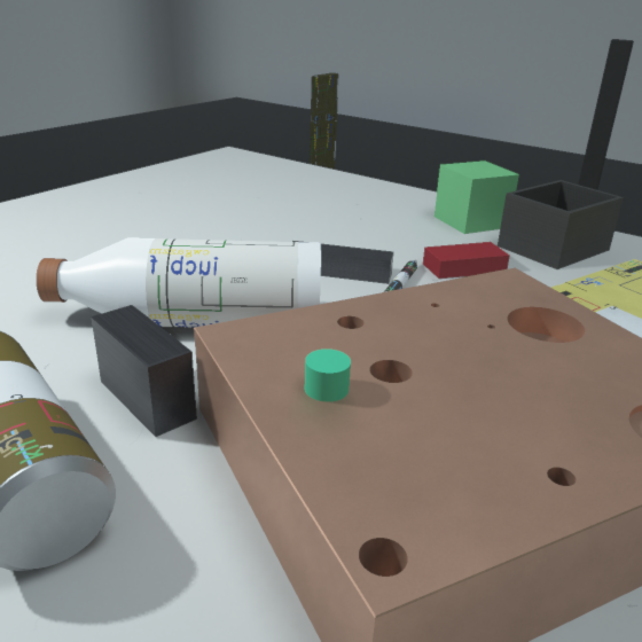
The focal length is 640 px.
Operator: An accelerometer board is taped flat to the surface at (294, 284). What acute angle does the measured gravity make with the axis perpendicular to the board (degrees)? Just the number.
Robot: 64
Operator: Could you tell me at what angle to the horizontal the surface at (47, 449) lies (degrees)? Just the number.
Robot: 11
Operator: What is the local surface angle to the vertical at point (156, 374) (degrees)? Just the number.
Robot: 0
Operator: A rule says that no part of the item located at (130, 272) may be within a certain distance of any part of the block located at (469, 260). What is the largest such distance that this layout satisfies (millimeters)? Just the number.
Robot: 115
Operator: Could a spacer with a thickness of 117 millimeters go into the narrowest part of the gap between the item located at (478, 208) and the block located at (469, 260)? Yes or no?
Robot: No
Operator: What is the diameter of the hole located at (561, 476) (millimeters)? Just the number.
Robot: 11
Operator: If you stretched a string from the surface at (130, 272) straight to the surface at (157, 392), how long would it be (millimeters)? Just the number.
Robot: 112
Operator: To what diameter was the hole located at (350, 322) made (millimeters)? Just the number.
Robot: 15
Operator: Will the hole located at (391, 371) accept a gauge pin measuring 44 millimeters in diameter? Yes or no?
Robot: No
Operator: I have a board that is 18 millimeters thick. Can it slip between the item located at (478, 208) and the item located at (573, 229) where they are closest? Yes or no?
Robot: Yes
